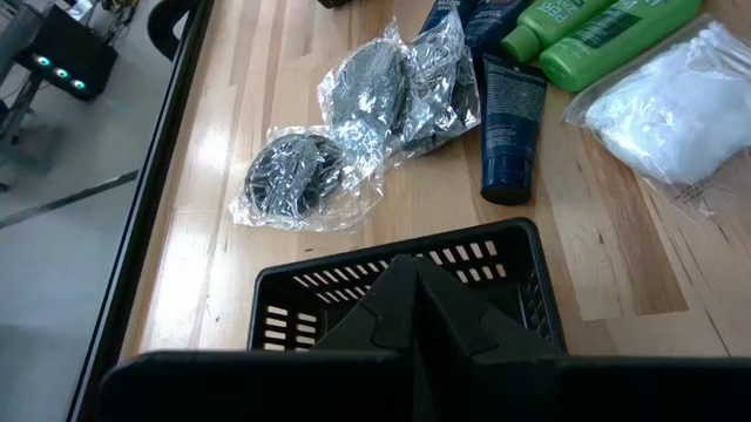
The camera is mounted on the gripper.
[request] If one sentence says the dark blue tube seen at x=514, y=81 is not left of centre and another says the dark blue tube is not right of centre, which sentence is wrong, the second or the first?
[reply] the second
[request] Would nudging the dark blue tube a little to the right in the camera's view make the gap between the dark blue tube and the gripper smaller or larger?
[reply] larger
